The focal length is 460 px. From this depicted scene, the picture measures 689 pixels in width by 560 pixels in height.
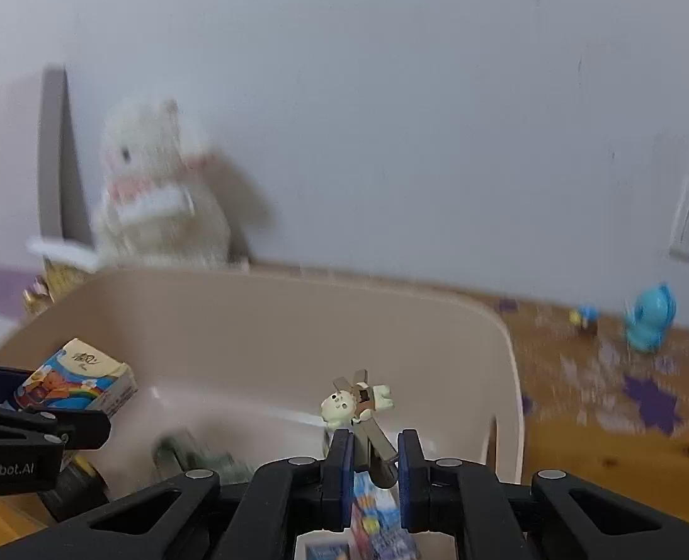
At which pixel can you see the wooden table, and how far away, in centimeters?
(631, 433), 32.3 centimeters

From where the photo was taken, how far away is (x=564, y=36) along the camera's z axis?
381mm

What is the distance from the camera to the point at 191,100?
20.80 inches

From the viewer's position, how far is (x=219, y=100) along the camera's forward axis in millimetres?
519

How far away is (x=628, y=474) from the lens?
0.287 m

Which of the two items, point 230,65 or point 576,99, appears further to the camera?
point 230,65

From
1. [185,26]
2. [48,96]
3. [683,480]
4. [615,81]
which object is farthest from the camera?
[48,96]

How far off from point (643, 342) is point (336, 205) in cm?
37.0

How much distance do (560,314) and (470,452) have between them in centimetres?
27.3

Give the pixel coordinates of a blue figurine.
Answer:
(650,321)

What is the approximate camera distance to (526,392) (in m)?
0.376

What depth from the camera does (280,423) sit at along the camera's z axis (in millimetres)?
344

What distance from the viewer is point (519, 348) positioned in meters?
0.432

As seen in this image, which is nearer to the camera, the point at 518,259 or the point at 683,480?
the point at 683,480

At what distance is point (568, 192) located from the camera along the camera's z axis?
449 millimetres

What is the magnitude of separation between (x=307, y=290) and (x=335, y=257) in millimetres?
271

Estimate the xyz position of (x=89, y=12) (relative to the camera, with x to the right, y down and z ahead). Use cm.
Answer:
(-35.0, -37.5, 50.3)

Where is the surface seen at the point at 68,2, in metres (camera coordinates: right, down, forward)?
(-0.395, -0.407, 0.503)

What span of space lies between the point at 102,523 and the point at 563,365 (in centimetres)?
42.3
